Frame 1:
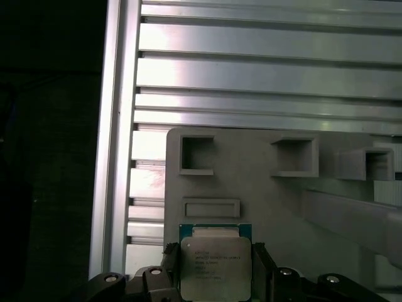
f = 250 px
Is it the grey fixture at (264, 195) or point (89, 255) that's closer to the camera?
the grey fixture at (264, 195)
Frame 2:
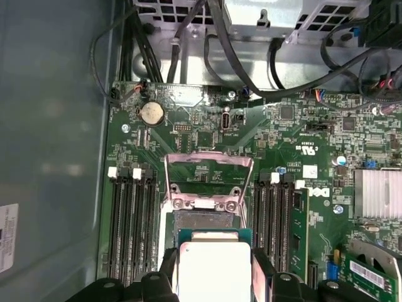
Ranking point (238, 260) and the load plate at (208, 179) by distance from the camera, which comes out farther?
the load plate at (208, 179)
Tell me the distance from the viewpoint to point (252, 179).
8.8 inches
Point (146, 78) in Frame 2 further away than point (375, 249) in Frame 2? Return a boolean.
true
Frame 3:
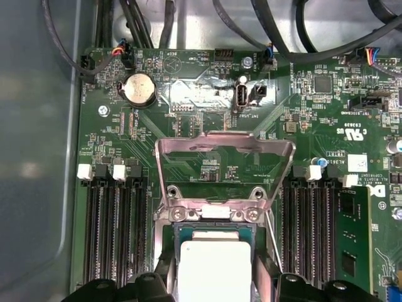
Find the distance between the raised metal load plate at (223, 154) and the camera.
6.4 inches
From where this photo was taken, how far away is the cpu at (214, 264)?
5.8 inches
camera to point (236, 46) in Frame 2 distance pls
9.8 inches
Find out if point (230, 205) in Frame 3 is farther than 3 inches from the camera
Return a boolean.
true
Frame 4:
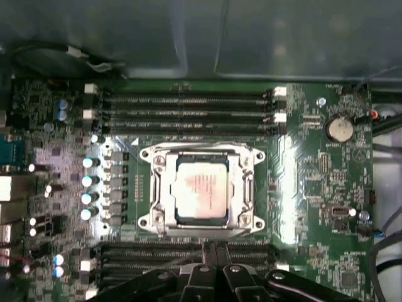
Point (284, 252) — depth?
8.0 inches
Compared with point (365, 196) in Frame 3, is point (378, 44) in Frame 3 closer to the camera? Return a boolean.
false
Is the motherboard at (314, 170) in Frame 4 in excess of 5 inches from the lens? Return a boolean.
true
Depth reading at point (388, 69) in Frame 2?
8.6 inches
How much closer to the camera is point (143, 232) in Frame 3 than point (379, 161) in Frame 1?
2.9 inches
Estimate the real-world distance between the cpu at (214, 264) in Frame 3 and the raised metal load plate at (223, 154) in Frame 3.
2.7 inches
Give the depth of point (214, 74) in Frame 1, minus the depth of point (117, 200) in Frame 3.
4.5 inches
